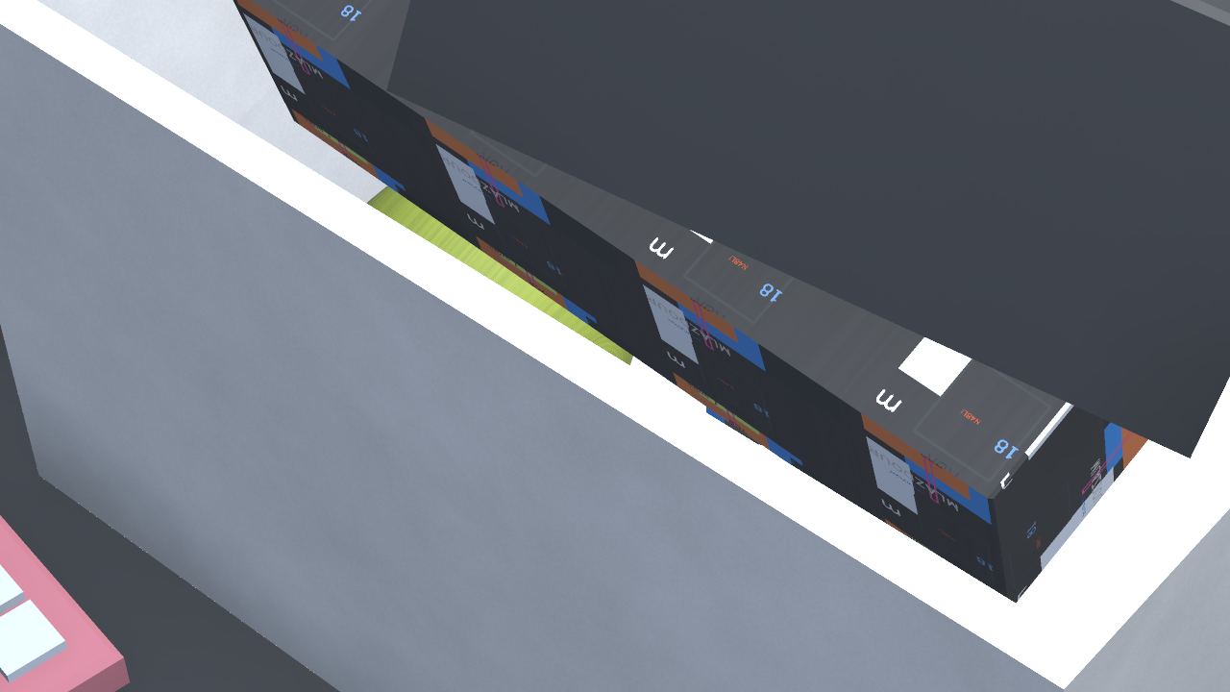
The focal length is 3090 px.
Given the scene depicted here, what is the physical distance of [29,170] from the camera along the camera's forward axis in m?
0.683

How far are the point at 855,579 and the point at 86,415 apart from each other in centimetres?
25.9

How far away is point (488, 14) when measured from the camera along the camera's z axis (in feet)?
2.010

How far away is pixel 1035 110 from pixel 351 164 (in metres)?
0.278

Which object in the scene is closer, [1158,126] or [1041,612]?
[1158,126]

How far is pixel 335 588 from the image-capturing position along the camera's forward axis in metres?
0.706

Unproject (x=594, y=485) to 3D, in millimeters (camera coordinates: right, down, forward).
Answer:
(-4, 27, 595)

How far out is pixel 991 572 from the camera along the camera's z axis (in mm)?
644

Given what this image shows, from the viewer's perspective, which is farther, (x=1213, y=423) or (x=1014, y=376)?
(x=1213, y=423)

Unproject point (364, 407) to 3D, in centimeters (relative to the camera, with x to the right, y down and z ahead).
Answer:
(-5.2, 1.3, 64.1)

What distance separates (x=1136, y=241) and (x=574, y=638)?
14.5 cm

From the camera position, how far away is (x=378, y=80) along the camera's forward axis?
2.214ft

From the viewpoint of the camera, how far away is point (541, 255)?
69.0 centimetres

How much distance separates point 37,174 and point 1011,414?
0.223 m

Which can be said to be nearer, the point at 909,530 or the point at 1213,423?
the point at 909,530

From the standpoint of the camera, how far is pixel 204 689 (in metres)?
0.741

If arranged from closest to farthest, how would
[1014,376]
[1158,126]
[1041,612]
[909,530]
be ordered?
[1158,126] → [1014,376] → [909,530] → [1041,612]

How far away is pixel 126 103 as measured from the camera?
63.2cm

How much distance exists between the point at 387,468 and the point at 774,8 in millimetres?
135

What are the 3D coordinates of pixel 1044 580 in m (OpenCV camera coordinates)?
(0.105, 0.057, 0.753)

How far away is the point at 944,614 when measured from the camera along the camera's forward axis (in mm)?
538

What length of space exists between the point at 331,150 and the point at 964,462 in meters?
0.250

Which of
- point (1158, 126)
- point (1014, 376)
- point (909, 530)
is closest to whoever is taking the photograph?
point (1158, 126)
